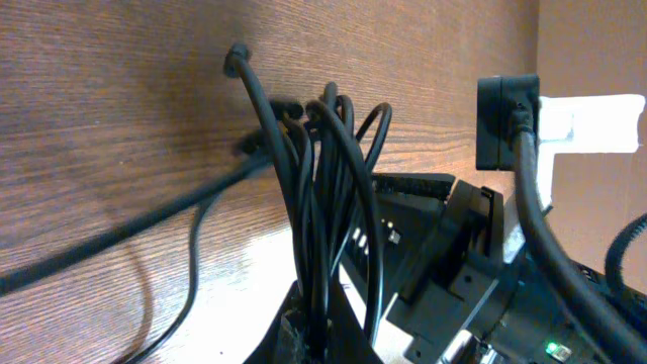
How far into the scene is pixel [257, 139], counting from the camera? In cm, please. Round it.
approx. 19 cm
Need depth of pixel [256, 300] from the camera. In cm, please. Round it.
approx. 20 cm
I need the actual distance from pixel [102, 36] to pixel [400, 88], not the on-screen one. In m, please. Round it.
approx. 0.24 m
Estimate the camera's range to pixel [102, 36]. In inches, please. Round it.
approx. 5 in
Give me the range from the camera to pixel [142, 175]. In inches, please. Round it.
approx. 6 in
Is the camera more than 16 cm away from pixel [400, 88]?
yes
